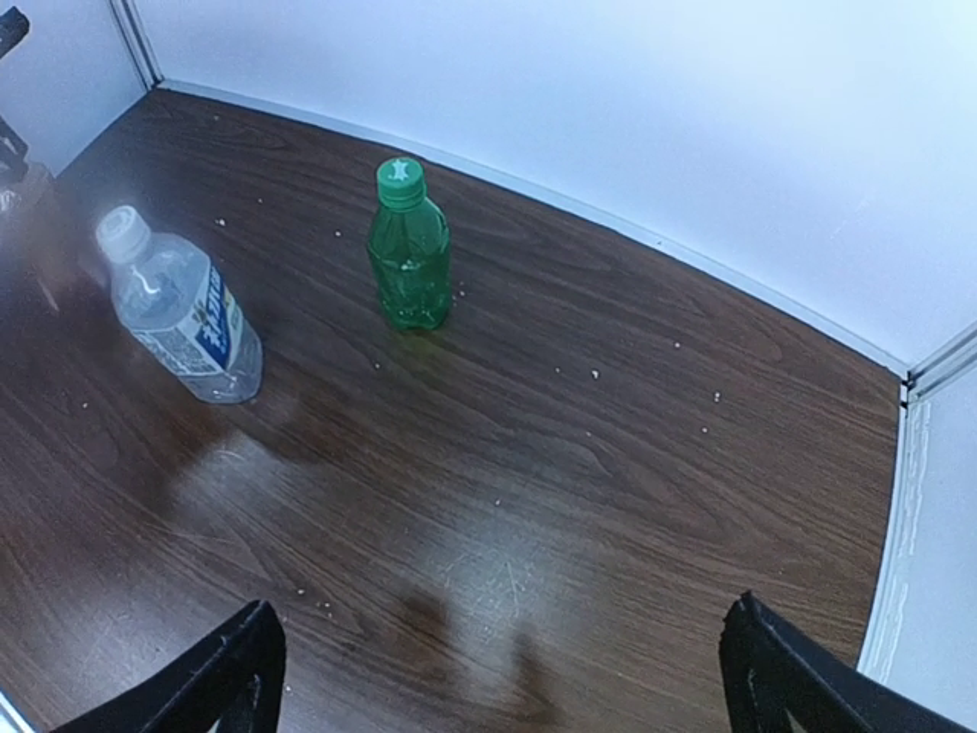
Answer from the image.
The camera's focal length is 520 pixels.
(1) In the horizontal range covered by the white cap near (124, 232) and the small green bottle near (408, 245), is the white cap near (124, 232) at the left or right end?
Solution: left
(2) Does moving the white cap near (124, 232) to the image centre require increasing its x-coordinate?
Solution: yes
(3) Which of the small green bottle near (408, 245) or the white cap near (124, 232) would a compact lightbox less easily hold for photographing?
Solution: the small green bottle
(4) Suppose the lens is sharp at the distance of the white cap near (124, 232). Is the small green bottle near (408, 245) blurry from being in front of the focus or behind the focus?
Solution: behind the focus
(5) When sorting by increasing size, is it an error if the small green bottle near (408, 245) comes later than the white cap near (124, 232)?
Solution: no
